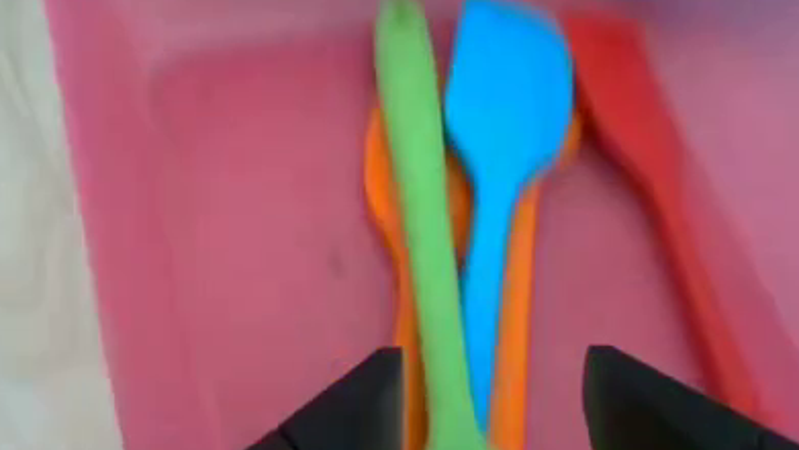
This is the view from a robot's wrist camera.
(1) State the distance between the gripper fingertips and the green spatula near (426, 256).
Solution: 6.3 cm.
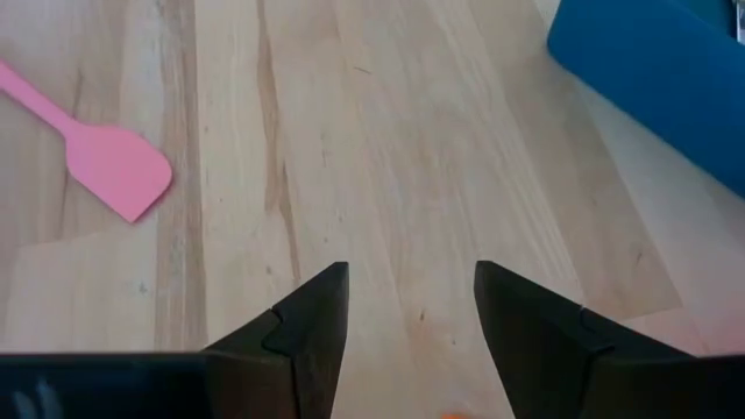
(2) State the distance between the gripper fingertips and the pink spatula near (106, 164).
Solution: 19.4 cm.
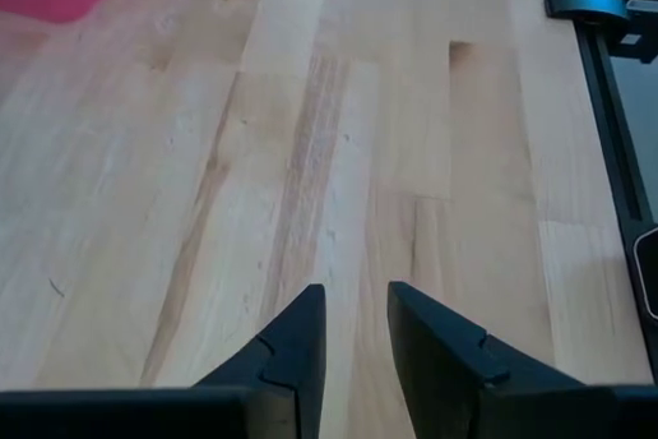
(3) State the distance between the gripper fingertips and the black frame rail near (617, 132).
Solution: 24.3 cm.
